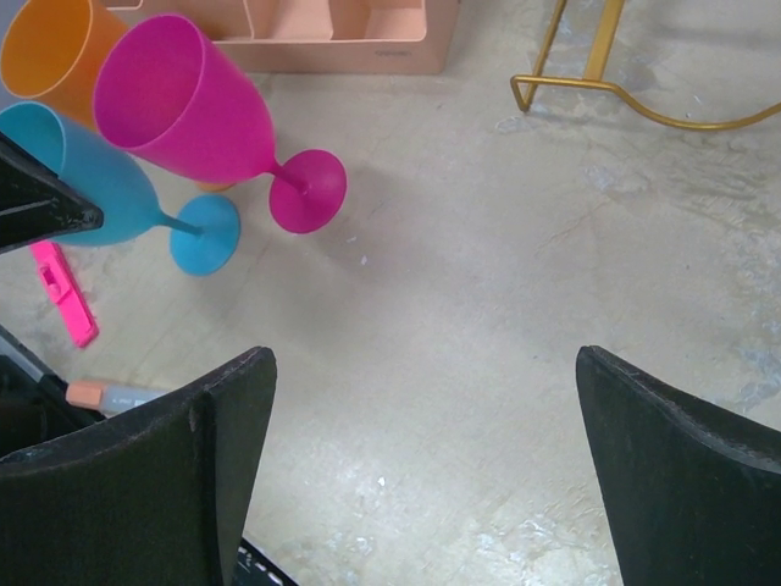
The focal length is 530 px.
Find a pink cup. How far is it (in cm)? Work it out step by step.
Position in the image: (189, 122)
Opposite edges: (145, 158), (234, 66)
Span in the image = √((234 - 145)² + (158 - 66)²) = 128 px
Actual span ≈ 7.3 cm
Depth = focal length × actual span / span in the image = 530 × 7.3 / 128 = 30.2 cm
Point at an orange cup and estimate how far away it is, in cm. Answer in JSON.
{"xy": [64, 36], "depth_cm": 37.1}
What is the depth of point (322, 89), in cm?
46.6
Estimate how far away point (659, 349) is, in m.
0.332
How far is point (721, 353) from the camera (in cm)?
32.0
